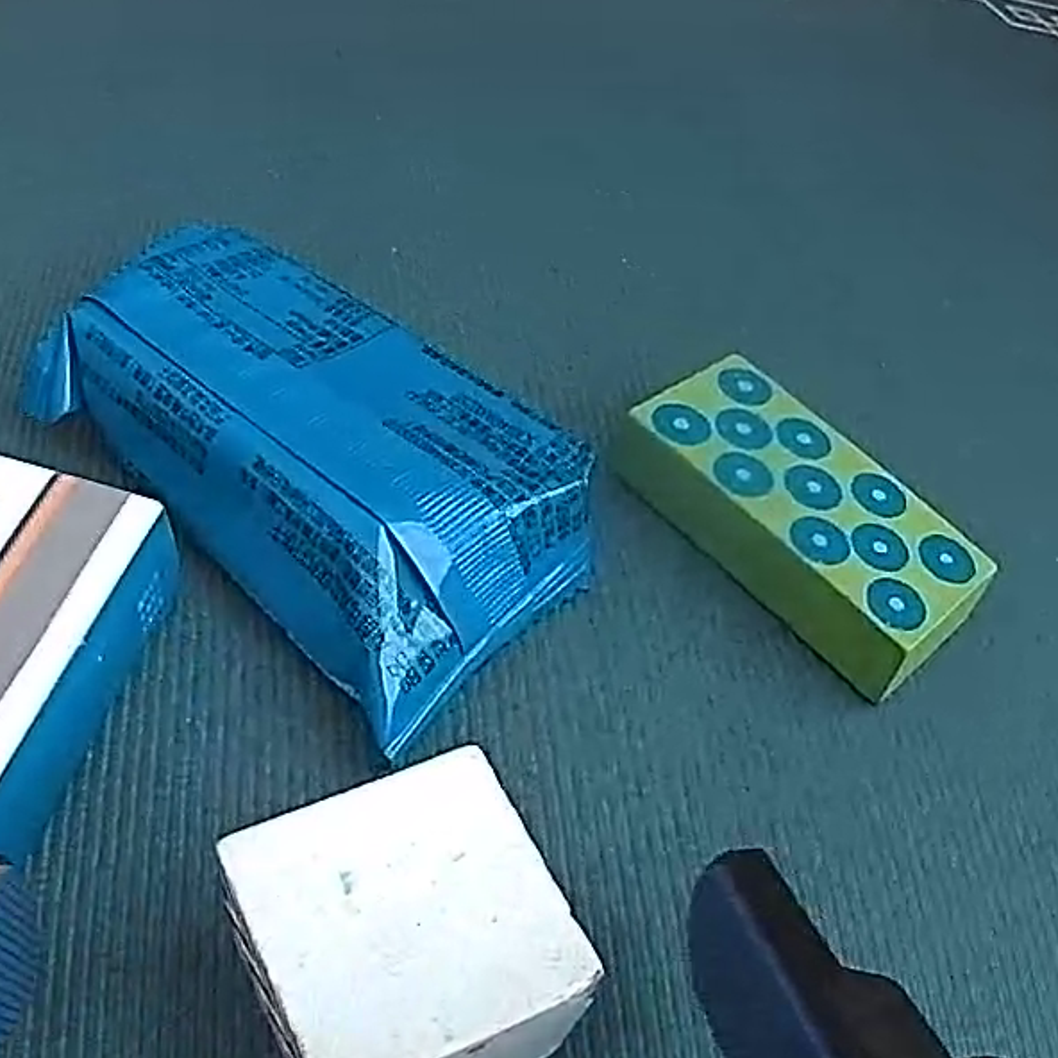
Input: Reading the image from its top edge downward, does the white cube @ (408, 960) come after the blue foil packet @ (326, 463)? Format: JSON
Output: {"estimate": "yes"}
Input: The blue foil packet @ (326, 463) should sit in the middle of the final image. Adding canvas is not allowed, only trimming: which side, left or right? Format: JSON
Output: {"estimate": "right"}
Input: In the camera image, is it false that the green studded brick @ (812, 526) isn't on the white cube @ (408, 960)'s right? Format: JSON
Output: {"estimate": "yes"}
Input: To list the green studded brick @ (812, 526) ahead of the white cube @ (408, 960) when naming things across the image from one edge to the other, which edge, left or right, do you begin at? Format: JSON
Output: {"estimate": "right"}
Input: Which side edge, right or left, could the blue foil packet @ (326, 463) reach with the shorter sideways trip? Format: JSON
Output: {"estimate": "left"}
Input: If the blue foil packet @ (326, 463) and the white cube @ (408, 960) were lined up directly in front of the lens without changing how far each is from it, which would stay fully visible, the blue foil packet @ (326, 463) or the white cube @ (408, 960)? Format: JSON
Output: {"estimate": "the white cube"}
